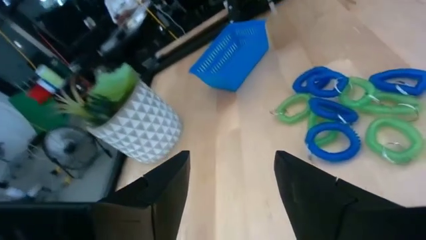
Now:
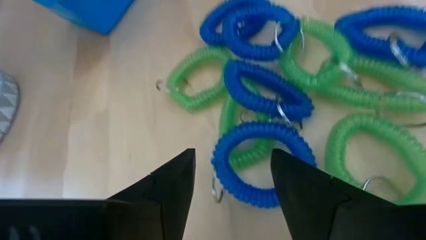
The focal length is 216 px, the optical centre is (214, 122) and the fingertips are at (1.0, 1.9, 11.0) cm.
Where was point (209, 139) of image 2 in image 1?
[301, 136]
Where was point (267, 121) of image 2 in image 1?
[333, 122]
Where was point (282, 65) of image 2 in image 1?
[339, 98]
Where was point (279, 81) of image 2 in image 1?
[339, 105]
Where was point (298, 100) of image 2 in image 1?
[349, 112]
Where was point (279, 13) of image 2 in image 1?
[337, 75]
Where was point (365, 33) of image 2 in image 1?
[385, 82]
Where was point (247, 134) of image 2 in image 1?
[324, 128]
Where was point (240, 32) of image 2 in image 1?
[316, 85]
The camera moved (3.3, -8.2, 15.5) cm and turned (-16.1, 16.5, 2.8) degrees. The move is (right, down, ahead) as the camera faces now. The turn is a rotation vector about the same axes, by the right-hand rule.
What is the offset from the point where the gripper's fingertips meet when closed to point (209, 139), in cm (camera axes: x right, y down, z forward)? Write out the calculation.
Match in image 1: (301, 136)
Lens distortion: small
With the camera's turn undone = (301, 136) rotated by (16.1, -16.5, -2.8) degrees = (234, 73)
Parallax in y = 73 - 139 = -66 px
Pixels from centre = 73 - 122 = -49 px
Depth = (focal length * move down - pixels from centre * move ahead) / parallax = (216 * (-8.2) - (-49) * 15.5) / (-66) = (-1771.2 - (-759.5)) / (-66) = -1011.7 / (-66) = 15.3 cm
Right of the camera = (x - centre x) * depth / focal length = (209 - 214) * 15.3 / 216 = -0.4 cm
Down from the camera = (y - centre y) * depth / focal length = (139 - 122) * 15.3 / 216 = 1.2 cm
From the fingertips = (right, down, depth) - fingertips = (-0.4, 1.2, 15.3) - (1.0, 1.9, 11.0) = (-1.4, -0.7, 4.3) cm
Between the fingers? no
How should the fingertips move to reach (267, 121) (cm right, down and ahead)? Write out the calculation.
Match in image 1: (333, 122)
Lens distortion: small
With the camera's turn undone = (333, 122) rotated by (16.1, -16.5, -2.8) degrees = (263, 59)
Parallax in y = 59 - 121 = -62 px
Pixels from centre = 59 - 122 = -63 px
Depth = (focal length * move down - pixels from centre * move ahead) / parallax = (216 * (-8.2) - (-63) * 15.5) / (-62) = (-1771.2 - (-976.5)) / (-62) = -794.7 / (-62) = 12.8 cm
Right of the camera = (x - centre x) * depth / focal length = (267 - 214) * 12.8 / 216 = 3.1 cm
Down from the camera = (y - centre y) * depth / focal length = (121 - 122) * 12.8 / 216 = -0.1 cm
From the fingertips = (right, down, depth) - fingertips = (3.1, -0.1, 12.8) - (1.0, 1.9, 11.0) = (2.1, -2.0, 1.8) cm
Between the fingers? no
